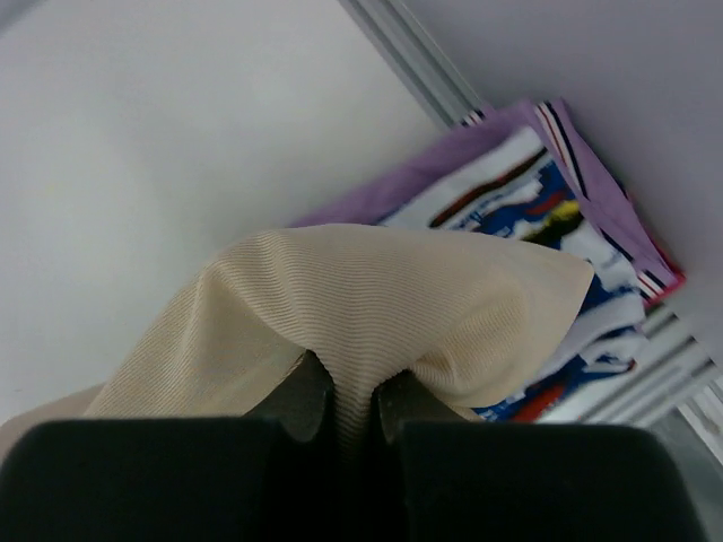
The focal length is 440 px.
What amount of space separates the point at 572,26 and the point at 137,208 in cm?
46.1

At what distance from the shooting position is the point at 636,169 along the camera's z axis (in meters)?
0.364

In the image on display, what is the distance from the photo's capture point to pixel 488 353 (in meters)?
0.124

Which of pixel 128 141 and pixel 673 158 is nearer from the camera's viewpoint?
pixel 673 158

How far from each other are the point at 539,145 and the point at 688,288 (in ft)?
0.752

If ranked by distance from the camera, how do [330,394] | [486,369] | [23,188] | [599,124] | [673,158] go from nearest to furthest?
[330,394], [486,369], [673,158], [599,124], [23,188]

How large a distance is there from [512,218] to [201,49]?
403 millimetres

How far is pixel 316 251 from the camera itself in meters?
0.124

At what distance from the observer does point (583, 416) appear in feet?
1.528

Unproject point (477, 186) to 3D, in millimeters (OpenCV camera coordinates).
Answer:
(90, -65, 337)

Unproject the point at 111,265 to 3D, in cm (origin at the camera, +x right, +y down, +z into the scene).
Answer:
(-28.4, -0.7, 50.2)

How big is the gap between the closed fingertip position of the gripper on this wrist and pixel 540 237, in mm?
243

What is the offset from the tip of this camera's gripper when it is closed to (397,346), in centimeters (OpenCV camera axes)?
(1.1, -0.3, -4.3)

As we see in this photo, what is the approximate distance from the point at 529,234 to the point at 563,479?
1.100ft

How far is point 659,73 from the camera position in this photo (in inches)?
11.12

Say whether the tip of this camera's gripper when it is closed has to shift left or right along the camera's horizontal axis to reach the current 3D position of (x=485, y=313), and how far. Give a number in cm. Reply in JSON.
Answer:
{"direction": "right", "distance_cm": 3.7}

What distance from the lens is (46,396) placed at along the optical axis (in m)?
0.503

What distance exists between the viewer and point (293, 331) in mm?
109

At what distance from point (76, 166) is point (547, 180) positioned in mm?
505

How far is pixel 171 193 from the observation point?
500mm

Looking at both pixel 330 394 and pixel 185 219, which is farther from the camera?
pixel 185 219

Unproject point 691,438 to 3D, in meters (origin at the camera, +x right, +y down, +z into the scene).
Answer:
(0.353, 0.177, 0.464)

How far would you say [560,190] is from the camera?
1.087ft

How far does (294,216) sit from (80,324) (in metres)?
0.277

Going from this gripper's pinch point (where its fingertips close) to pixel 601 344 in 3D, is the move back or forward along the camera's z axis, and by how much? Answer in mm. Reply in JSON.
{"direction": "forward", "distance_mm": 169}

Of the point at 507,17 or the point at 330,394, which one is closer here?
the point at 330,394

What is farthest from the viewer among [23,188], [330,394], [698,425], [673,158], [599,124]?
[23,188]
